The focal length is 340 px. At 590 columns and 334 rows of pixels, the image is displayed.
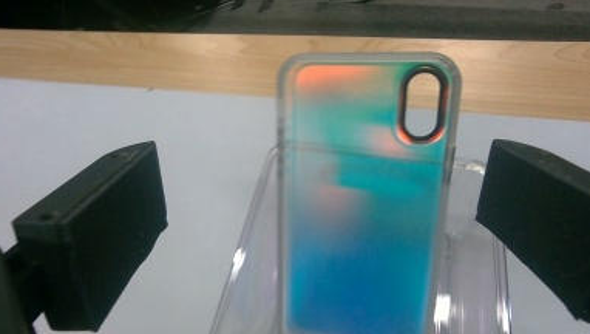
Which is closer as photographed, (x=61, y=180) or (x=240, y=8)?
(x=61, y=180)

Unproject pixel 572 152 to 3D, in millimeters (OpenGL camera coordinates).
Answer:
(178, 9, -212)

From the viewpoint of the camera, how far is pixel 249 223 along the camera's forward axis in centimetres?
22.4

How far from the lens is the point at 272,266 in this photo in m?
0.207

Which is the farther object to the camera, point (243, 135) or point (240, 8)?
point (240, 8)

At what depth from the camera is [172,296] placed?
0.209 m

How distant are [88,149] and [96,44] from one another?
0.190 m

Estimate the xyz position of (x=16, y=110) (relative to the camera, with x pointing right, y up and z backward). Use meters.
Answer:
(-0.276, 0.056, -0.331)

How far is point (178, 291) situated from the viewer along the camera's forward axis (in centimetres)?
21.0

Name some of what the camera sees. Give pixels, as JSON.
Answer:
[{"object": "case", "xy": [365, 207]}]

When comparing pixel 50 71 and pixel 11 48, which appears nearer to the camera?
pixel 50 71

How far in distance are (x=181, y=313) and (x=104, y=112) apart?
0.204 metres

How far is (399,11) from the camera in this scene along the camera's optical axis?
4.495 ft

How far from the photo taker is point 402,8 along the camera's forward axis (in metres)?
1.374

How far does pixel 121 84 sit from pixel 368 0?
134.8cm

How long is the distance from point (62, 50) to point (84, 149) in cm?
20.8

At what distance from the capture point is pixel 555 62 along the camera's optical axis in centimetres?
27.6

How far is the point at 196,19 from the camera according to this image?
4.969ft
